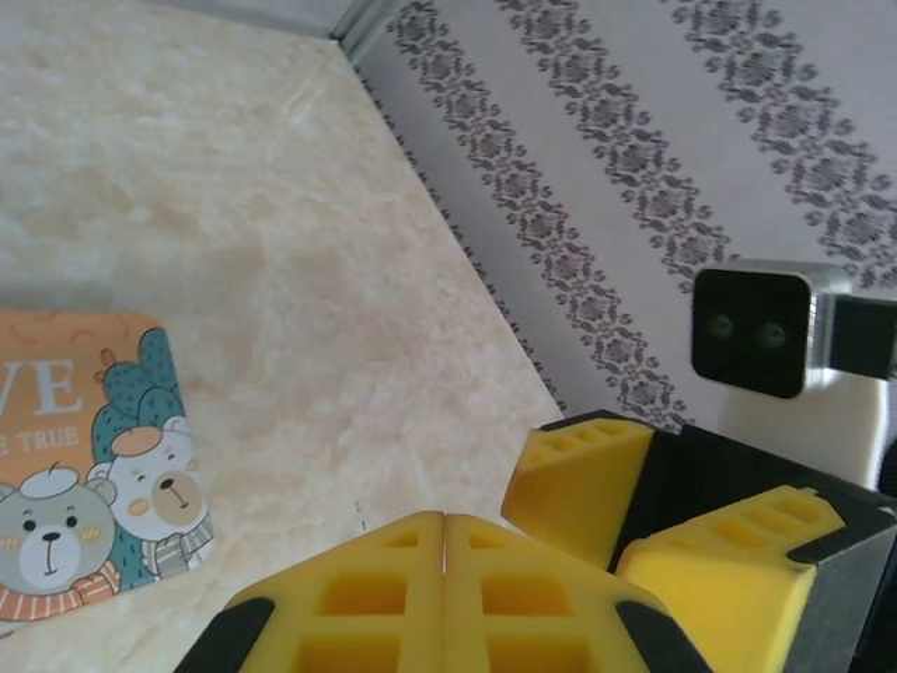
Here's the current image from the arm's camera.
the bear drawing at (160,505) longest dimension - 0.07 m
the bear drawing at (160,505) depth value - 0.24 m
